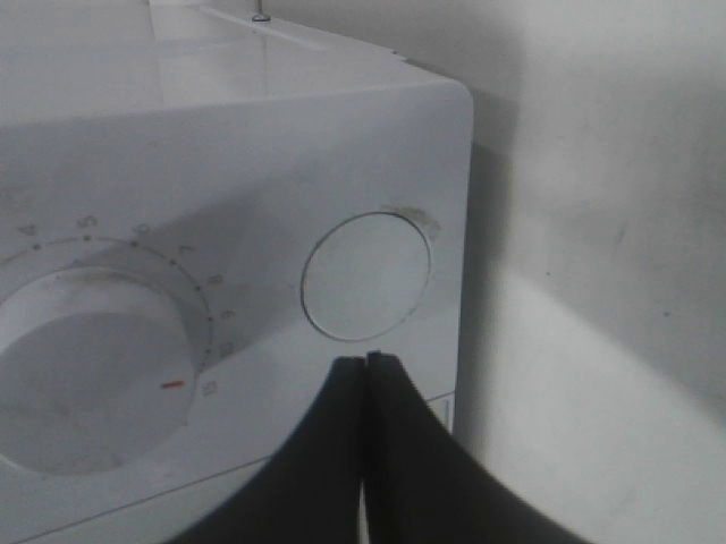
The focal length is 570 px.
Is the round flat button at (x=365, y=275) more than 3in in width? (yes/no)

No.

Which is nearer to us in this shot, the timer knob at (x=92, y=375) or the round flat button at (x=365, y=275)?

The timer knob.

